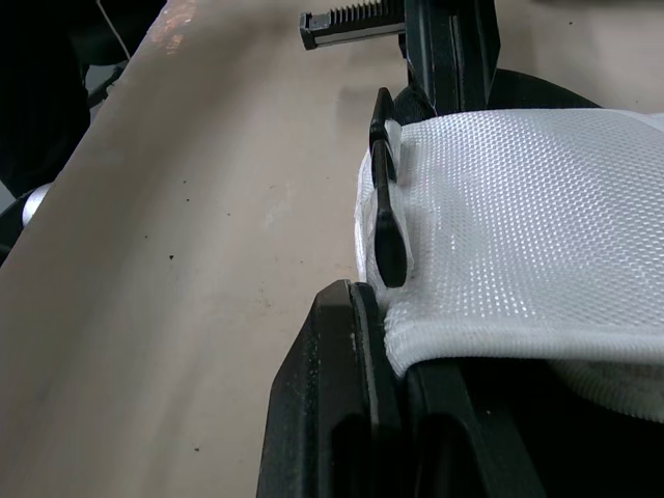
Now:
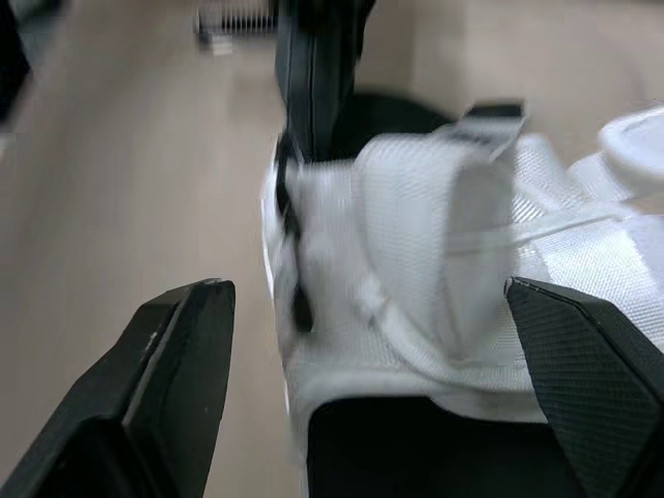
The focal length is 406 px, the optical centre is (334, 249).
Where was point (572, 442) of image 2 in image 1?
on the gripper
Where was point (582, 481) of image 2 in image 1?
on the gripper
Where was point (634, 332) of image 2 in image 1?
on the gripper
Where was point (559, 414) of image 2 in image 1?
on the gripper
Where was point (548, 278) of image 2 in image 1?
out of view
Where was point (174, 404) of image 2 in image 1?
on the gripper
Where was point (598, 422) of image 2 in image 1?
on the gripper
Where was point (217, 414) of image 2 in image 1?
on the gripper
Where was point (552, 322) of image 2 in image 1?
on the gripper
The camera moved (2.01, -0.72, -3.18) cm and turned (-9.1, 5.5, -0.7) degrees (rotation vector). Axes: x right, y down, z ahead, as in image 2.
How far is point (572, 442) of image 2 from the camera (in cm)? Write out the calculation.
In image 1: it moves with the camera, so can't triangulate
Estimated depth ≈ 7.6 cm
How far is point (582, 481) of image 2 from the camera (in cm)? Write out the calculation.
In image 1: it moves with the camera, so can't triangulate
Estimated depth ≈ 7.3 cm
